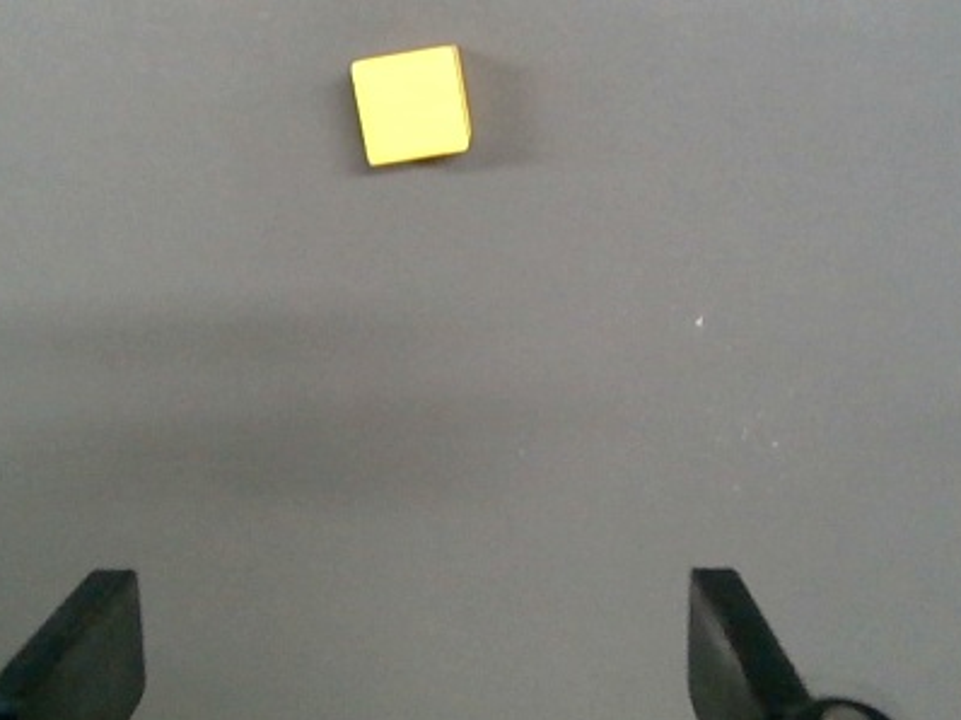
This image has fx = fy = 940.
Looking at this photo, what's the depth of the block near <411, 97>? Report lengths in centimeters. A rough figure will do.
Roughly 45 cm

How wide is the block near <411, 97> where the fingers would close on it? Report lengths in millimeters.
Roughly 51 mm

